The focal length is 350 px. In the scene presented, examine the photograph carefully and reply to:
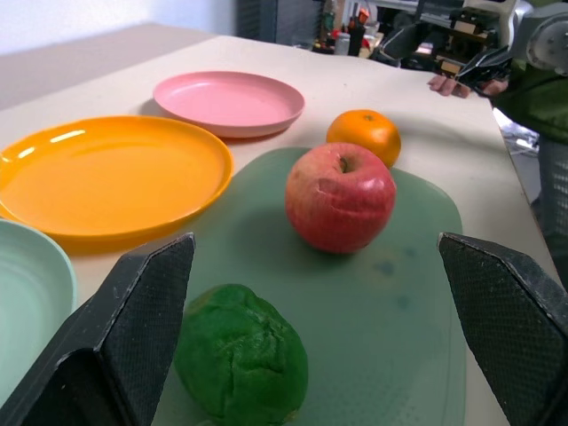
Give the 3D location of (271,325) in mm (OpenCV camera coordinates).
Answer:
(-5, 45, 143)

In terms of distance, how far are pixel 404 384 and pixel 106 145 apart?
34.3 centimetres

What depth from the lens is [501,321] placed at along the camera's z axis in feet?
0.239

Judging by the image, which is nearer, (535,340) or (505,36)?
(535,340)

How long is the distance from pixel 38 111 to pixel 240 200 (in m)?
0.310

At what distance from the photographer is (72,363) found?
0.056 m

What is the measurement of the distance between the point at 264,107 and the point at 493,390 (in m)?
0.449

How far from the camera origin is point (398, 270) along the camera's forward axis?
252mm

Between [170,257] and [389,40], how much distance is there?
1.117 ft

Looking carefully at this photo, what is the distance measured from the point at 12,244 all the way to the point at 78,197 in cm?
7.7

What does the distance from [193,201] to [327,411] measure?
0.615ft

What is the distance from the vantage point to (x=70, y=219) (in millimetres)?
264

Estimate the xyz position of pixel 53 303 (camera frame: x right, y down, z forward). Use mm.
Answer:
(-130, 50, 195)

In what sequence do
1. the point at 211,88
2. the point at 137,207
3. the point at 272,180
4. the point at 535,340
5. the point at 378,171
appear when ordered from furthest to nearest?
the point at 211,88
the point at 272,180
the point at 137,207
the point at 378,171
the point at 535,340

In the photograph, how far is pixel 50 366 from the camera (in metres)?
0.055

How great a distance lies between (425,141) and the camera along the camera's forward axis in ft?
1.448

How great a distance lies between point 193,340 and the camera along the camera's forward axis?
139mm

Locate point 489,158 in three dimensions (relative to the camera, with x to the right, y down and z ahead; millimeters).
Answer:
(251, -69, 425)

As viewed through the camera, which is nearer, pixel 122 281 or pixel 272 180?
pixel 122 281

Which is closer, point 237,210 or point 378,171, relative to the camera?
point 378,171

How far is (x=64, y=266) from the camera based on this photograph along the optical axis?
0.197 m

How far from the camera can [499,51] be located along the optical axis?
31.4 centimetres

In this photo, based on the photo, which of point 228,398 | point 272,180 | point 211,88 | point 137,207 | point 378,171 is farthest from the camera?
point 211,88
